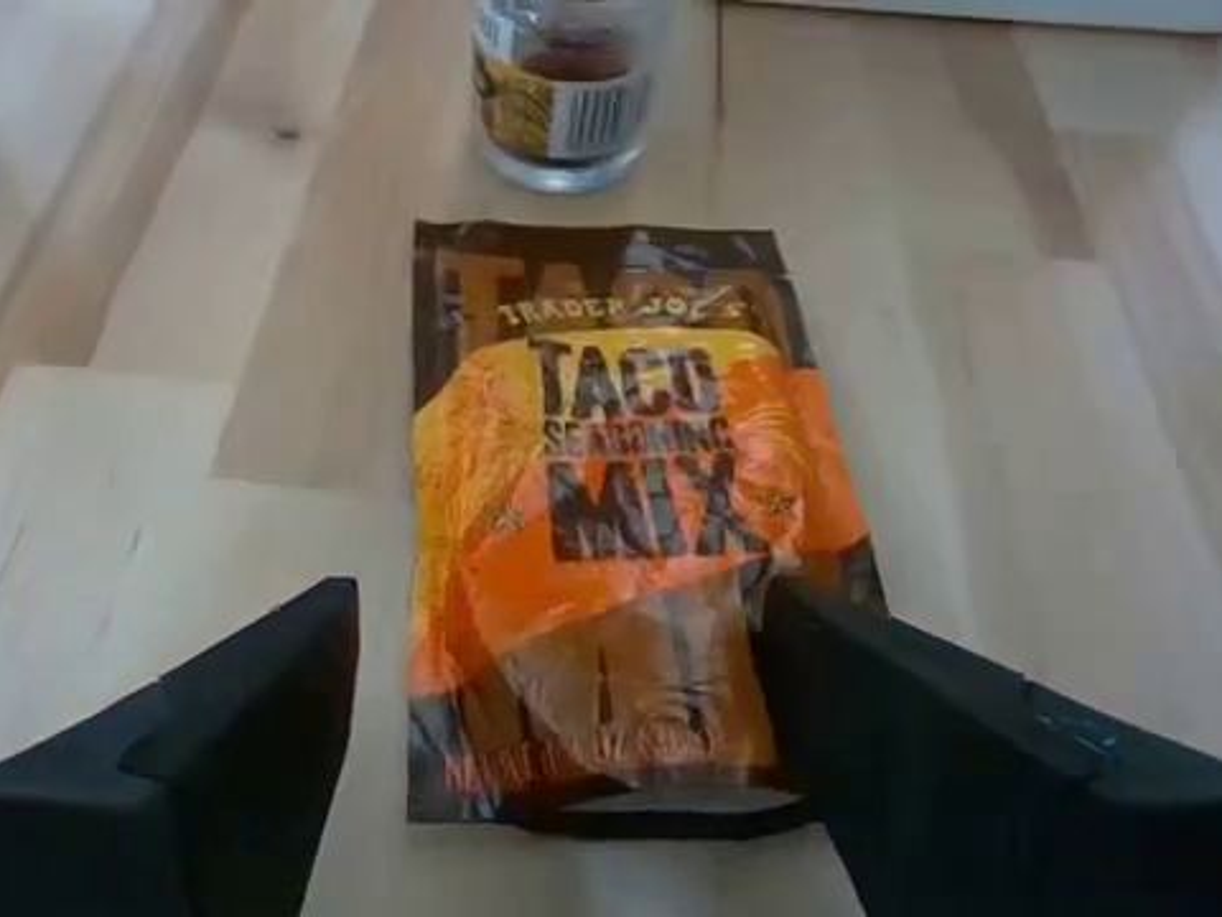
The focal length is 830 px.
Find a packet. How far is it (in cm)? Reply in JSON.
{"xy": [632, 482], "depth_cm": 13.7}
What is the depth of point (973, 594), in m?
0.142
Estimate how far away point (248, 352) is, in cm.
16.5
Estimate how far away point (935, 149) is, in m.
0.209
